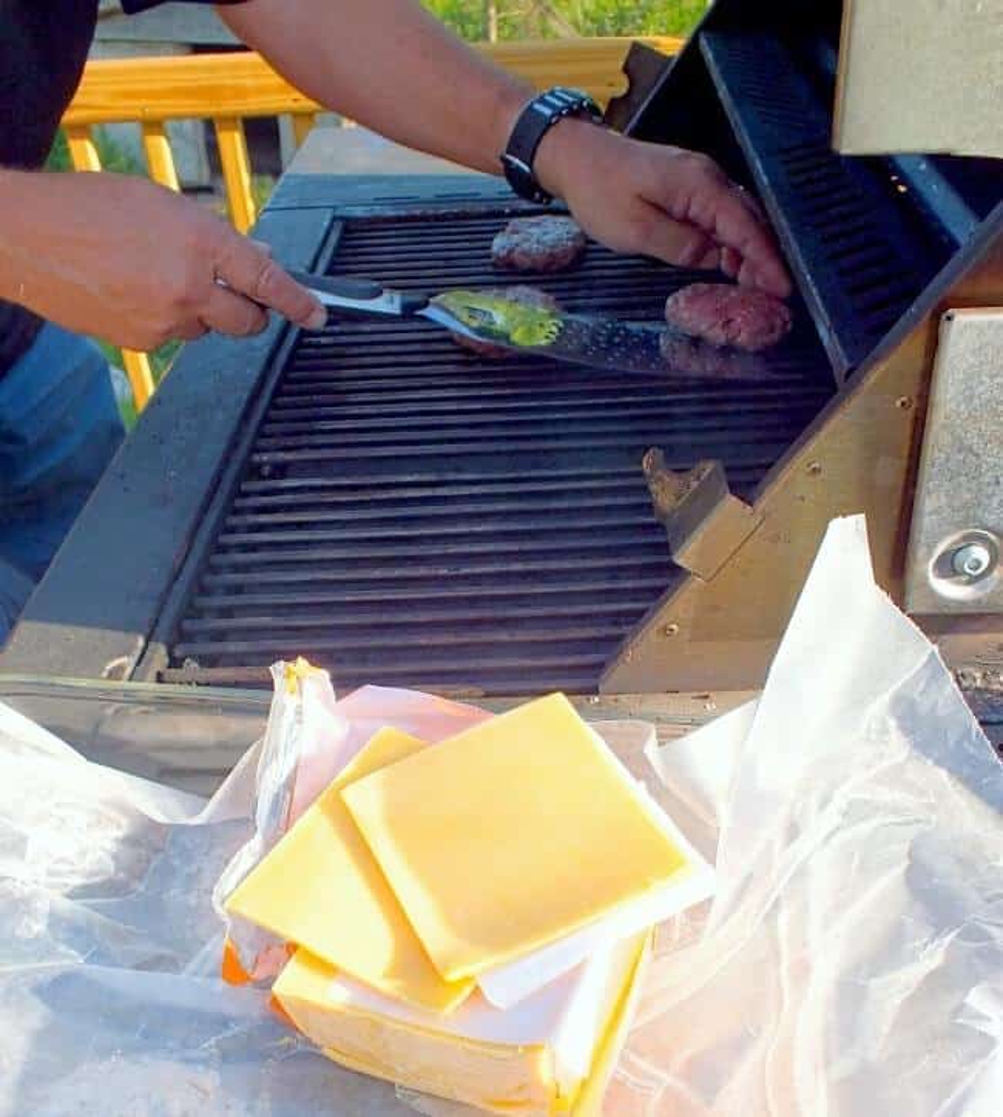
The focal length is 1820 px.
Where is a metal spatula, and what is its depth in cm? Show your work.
Pixel: (540, 327)
Edges: (295, 276), (763, 374)
Apparent size = √((763 − 295)² + (374 − 276)²) = 478 px
Real size ≈ 28.9 cm
Distance = focal length × real size / apparent size = 1820 × 28.9 / 478 = 110.0 cm
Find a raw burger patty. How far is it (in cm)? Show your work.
Pixel: (729, 315)
Edges: (665, 306), (790, 324)
Apparent size = √((790 − 665)² + (324 − 306)²) = 126 px
Real size ≈ 7.6 cm
Distance = focal length × real size / apparent size = 1820 × 7.6 / 126 = 109.8 cm
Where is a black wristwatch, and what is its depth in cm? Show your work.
Pixel: (536, 133)
Edges: (509, 185), (570, 90)
Apparent size = √((570 − 509)² + (185 − 90)²) = 113 px
Real size ≈ 7.4 cm
Distance = focal length × real size / apparent size = 1820 × 7.4 / 113 = 119.2 cm
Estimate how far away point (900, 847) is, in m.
0.735
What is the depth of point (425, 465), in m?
1.021
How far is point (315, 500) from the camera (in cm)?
99.4
